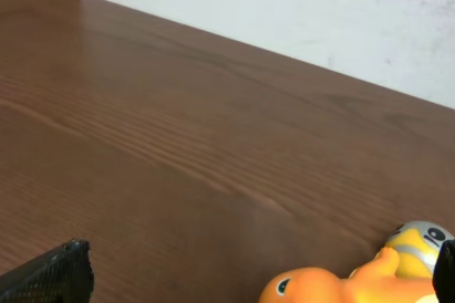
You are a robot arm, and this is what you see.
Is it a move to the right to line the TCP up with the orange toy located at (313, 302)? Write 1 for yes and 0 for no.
1
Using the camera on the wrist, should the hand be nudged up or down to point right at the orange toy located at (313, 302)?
down
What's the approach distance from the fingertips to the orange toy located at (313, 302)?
65 millimeters
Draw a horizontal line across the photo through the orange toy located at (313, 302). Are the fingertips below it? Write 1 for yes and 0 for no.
0
